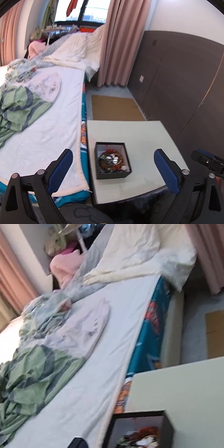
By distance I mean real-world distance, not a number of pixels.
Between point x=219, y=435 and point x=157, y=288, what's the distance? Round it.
Roughly 33 inches.

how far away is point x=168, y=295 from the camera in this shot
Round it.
49 inches.

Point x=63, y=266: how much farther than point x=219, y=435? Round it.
Depth difference is 65 inches.

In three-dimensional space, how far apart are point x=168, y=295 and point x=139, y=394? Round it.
~34 inches

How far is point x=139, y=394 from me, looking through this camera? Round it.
I'd estimate 20 inches.

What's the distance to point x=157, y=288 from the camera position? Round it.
41 inches or so.

